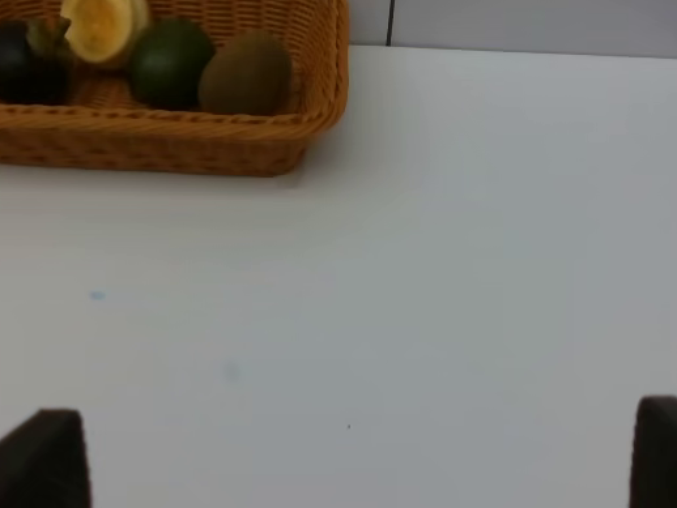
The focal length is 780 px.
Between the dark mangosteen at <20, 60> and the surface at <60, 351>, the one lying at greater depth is the dark mangosteen at <20, 60>.
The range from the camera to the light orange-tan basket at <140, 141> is 507 millimeters.
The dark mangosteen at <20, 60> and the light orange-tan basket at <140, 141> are 103 millimeters apart.
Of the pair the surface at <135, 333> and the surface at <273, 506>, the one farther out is the surface at <135, 333>.
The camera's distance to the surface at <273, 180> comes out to 547 millimeters.
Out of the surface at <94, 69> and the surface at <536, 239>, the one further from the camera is the surface at <94, 69>.
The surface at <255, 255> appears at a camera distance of 501 millimeters.
